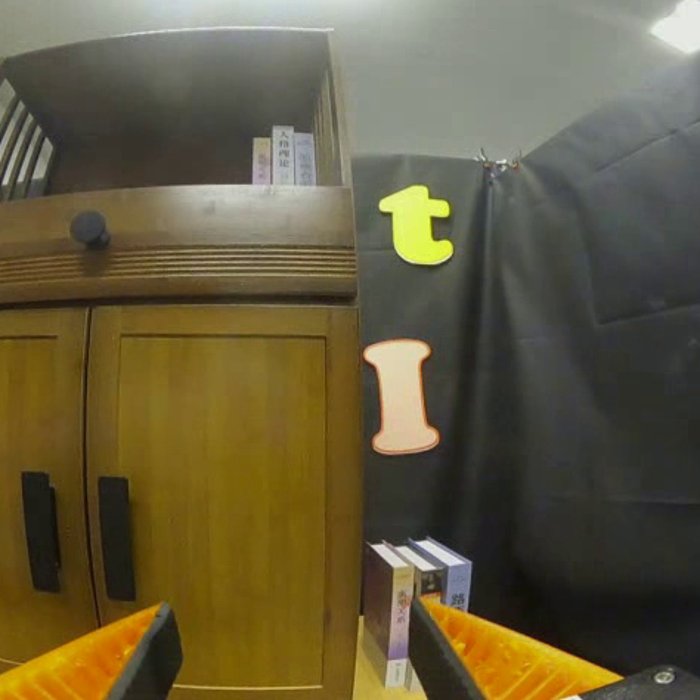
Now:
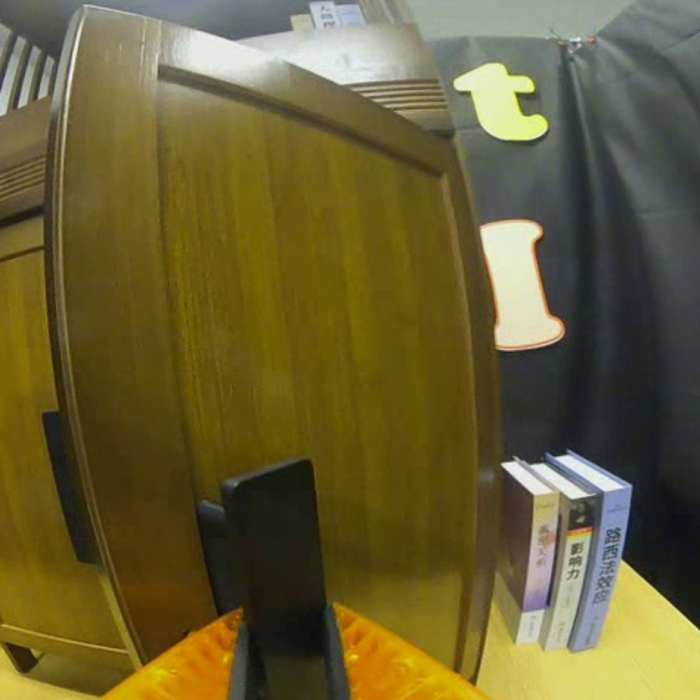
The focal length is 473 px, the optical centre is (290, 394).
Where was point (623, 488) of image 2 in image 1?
[465, 563]
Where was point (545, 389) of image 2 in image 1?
[420, 488]
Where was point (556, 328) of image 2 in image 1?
[432, 437]
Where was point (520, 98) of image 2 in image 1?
[434, 222]
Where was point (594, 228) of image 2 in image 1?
[478, 348]
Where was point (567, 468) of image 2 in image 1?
[423, 549]
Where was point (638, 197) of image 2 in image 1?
[520, 322]
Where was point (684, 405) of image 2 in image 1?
[539, 501]
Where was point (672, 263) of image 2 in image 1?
[540, 382]
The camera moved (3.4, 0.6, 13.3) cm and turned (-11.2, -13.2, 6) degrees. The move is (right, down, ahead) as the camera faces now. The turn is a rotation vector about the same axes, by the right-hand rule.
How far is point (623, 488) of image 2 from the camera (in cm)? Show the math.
Match in image 1: (465, 563)
Lens distortion: too large to triangulate
Estimated depth ≈ 40.2 cm
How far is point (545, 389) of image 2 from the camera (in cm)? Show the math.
Match in image 1: (420, 488)
Lens distortion: too large to triangulate
Estimated depth ≈ 96.3 cm
